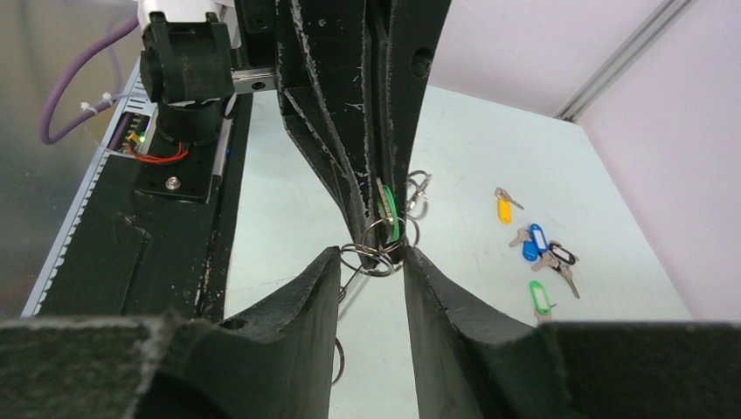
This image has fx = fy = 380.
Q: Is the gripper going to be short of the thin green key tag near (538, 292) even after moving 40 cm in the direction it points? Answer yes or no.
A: no
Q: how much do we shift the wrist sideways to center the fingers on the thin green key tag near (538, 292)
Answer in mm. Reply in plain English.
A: Seen from the wrist camera, the thin green key tag near (538, 292) is offset from the fingertips by 224 mm right.
